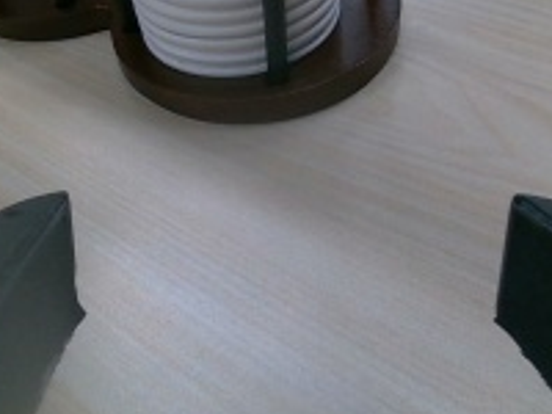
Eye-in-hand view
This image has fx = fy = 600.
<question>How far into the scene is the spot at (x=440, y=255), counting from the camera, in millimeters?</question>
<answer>163 millimeters</answer>
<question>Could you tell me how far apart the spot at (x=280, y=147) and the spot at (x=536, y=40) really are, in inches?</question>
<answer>4.0 inches</answer>
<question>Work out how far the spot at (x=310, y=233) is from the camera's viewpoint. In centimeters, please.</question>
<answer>17.1 centimeters</answer>
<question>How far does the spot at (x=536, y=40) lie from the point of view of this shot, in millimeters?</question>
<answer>214 millimeters</answer>
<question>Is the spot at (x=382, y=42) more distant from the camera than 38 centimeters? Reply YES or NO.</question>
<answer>NO</answer>
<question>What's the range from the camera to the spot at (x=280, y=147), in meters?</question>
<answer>0.191 meters</answer>
